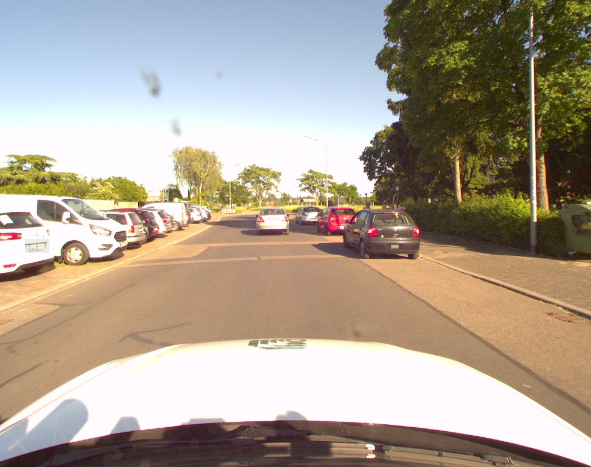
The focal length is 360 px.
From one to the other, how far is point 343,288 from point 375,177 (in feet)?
165

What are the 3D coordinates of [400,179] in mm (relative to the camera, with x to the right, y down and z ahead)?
(14075, -7276, 48945)

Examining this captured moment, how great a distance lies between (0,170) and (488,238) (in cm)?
3422

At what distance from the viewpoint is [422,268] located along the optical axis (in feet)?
30.2

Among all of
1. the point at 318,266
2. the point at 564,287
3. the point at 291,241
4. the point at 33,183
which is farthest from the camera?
the point at 33,183

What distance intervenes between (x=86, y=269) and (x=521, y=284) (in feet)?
34.3

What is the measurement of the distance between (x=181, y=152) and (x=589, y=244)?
6391 cm

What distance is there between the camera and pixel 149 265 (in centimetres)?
995

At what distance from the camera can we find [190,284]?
7.29m

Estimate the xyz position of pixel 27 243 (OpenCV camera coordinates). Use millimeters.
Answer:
(-5916, 206, 7492)

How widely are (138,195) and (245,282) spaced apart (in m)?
29.8

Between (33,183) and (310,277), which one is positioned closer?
(310,277)

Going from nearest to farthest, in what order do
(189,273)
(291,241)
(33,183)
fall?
1. (189,273)
2. (291,241)
3. (33,183)

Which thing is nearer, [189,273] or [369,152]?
[189,273]

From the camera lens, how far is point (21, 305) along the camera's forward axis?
20.0ft

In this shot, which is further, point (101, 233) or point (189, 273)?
point (101, 233)

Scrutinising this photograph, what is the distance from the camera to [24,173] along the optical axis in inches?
1045

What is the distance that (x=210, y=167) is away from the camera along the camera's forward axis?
6093 cm

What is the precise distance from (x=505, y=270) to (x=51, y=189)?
28.7m

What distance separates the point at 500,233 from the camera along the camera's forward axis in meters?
12.5

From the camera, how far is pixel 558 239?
10186mm

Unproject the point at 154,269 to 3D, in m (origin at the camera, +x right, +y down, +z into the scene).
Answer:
(-3.78, 0.93, 9.37)

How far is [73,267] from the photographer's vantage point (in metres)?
9.63
